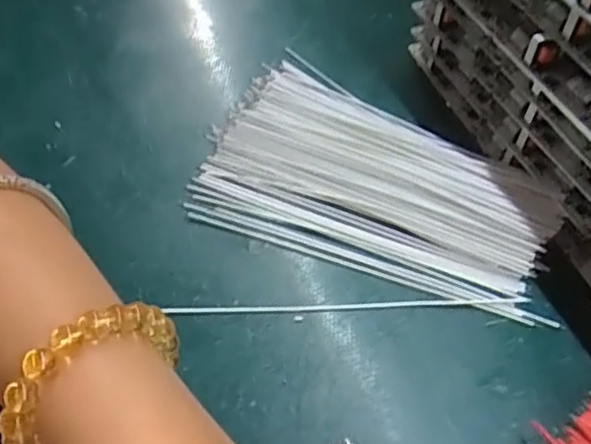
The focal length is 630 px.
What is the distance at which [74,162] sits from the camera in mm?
279

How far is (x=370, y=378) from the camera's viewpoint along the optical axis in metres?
0.223

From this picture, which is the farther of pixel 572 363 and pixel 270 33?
pixel 270 33

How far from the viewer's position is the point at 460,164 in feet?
0.877

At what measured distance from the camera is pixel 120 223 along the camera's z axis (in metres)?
0.260

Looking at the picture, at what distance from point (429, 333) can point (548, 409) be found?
0.154 ft

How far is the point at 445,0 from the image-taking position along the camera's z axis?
28.8cm

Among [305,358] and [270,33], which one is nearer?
[305,358]

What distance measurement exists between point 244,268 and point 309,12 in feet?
0.553

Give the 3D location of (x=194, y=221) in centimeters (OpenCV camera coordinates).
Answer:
(-4.2, 0.0, 26.4)

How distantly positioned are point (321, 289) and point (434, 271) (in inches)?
1.78

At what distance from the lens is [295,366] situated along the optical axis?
0.734 ft

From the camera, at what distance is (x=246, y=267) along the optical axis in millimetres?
248

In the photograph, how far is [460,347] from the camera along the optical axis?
23.1cm

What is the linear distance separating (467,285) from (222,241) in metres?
0.098

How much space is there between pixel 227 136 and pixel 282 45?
7.9 centimetres

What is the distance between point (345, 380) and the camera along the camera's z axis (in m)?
0.222

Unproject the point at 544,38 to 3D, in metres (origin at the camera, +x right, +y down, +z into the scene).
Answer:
(0.092, -0.068, 0.234)

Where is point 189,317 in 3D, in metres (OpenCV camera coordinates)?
(-0.039, 0.035, 0.234)

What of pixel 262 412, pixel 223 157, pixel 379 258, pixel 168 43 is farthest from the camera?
pixel 168 43

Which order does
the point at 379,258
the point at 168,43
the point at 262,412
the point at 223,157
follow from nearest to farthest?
1. the point at 262,412
2. the point at 379,258
3. the point at 223,157
4. the point at 168,43

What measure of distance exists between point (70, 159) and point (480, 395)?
0.638ft
